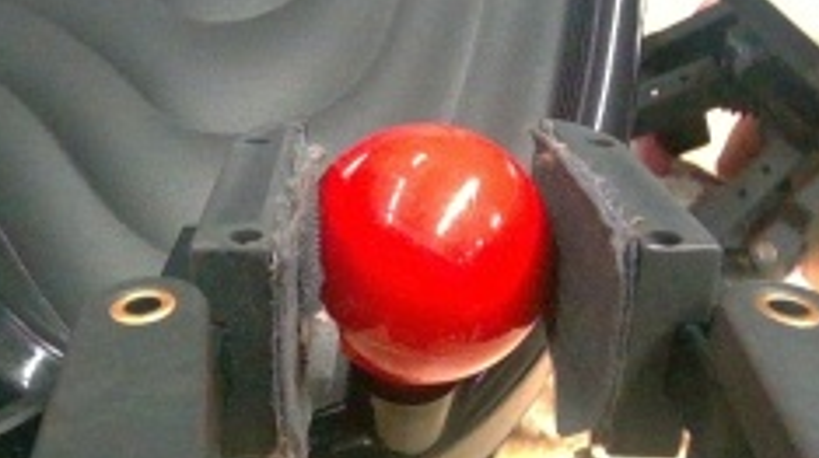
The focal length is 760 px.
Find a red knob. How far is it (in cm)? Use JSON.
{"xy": [432, 249], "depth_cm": 8.8}
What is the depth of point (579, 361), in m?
0.084
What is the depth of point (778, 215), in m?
0.230
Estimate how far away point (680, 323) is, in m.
0.074
